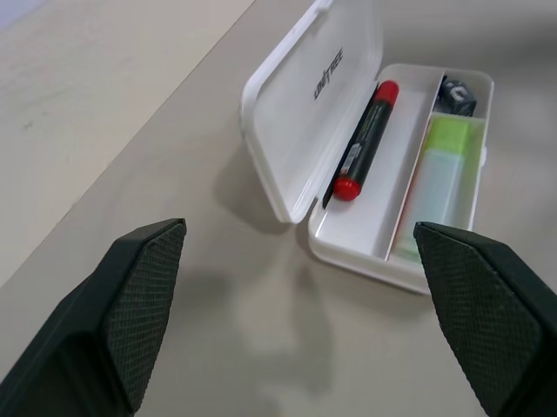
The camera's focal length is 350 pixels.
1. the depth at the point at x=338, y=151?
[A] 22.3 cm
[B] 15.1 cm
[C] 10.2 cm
[A] 22.3 cm
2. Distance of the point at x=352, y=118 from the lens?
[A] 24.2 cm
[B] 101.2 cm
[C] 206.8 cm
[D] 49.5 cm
[A] 24.2 cm
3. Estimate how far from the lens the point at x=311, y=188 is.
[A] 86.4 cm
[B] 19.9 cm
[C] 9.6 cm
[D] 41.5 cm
[B] 19.9 cm
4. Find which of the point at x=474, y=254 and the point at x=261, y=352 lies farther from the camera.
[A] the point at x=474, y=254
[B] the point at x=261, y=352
[B] the point at x=261, y=352
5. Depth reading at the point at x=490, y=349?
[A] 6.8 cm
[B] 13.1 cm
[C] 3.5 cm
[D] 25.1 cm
[A] 6.8 cm
